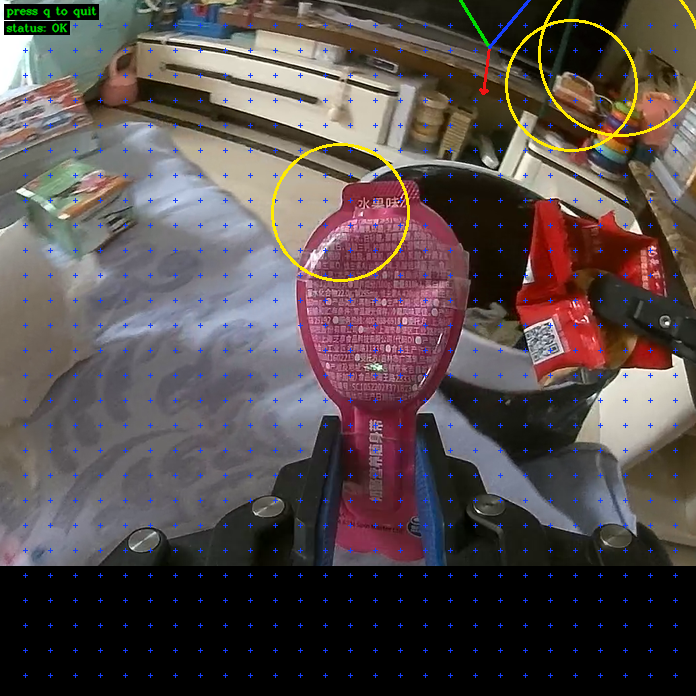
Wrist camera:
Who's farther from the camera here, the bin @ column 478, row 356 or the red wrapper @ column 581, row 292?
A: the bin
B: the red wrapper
A
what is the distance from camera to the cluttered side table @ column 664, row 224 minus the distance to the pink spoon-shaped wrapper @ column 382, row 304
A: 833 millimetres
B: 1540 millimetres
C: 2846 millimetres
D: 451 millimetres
D
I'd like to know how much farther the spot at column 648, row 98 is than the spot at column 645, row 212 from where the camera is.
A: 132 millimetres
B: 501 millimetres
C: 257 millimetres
C
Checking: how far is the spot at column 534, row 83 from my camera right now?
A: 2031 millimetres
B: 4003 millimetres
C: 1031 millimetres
C
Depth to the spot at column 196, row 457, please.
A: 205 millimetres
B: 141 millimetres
B
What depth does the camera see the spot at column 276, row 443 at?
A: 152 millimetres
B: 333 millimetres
A
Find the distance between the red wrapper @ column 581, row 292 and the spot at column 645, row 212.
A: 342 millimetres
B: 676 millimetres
B
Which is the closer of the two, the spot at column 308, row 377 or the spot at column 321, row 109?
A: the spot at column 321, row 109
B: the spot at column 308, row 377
B
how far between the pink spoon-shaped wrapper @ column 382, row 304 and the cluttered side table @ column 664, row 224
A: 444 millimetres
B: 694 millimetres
B
